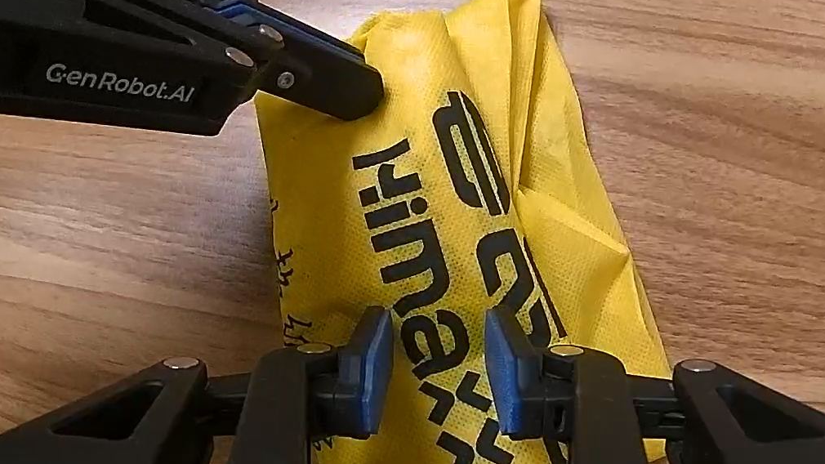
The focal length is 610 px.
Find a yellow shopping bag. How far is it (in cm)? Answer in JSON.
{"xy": [440, 208], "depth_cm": 17.9}
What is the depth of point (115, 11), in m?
0.106
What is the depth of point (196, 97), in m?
0.121
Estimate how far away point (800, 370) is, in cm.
17.4
